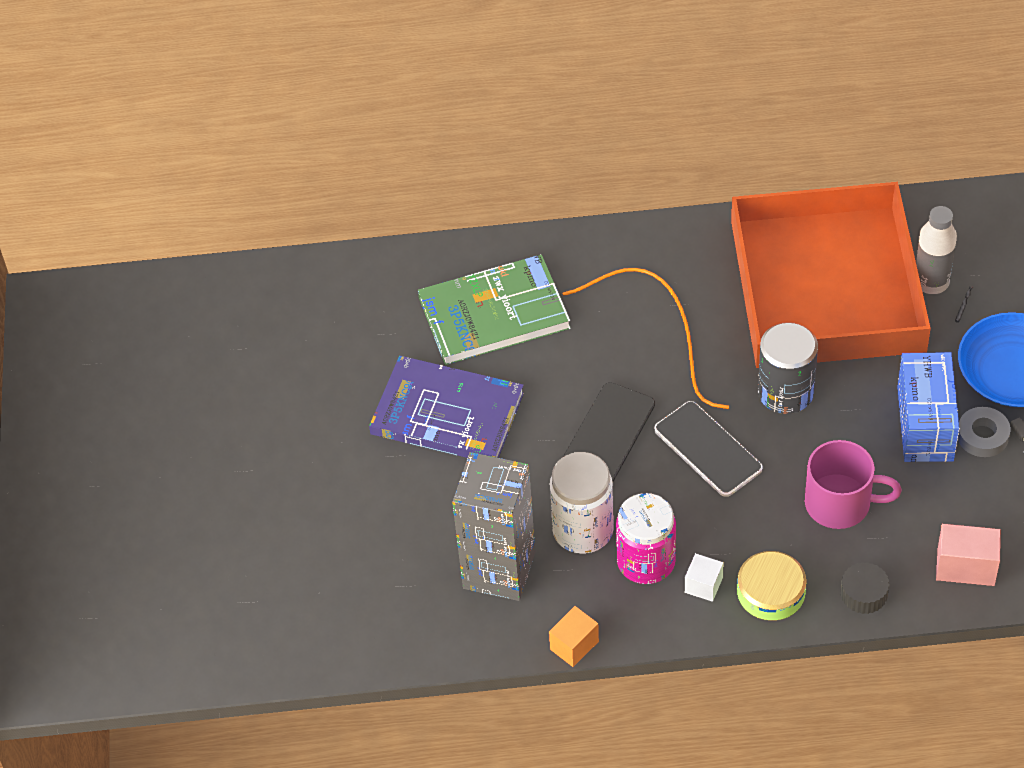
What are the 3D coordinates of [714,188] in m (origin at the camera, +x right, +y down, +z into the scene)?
(0.372, -0.359, 4.574)

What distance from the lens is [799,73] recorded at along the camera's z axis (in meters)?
4.729

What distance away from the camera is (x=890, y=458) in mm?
3234

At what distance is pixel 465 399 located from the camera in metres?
3.297

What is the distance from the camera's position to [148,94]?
4.776 m

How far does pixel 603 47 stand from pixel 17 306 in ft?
5.525

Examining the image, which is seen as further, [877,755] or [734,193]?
[734,193]

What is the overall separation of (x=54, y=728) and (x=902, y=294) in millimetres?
1262

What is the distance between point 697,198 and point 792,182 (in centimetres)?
17.8

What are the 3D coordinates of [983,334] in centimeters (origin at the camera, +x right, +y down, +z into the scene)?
(62.8, -6.6, 332.1)

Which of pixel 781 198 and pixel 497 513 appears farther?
pixel 781 198

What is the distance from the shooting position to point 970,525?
3169mm

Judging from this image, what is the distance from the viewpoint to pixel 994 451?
3.220m

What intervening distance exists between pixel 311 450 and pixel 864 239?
2.690 feet

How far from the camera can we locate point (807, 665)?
398.8 centimetres

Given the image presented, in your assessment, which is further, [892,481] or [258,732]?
[258,732]

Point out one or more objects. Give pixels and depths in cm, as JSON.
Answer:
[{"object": "block", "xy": [968, 554], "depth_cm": 307.2}, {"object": "bin", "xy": [832, 269], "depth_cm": 341.5}]

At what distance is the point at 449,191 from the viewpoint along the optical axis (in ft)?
15.089
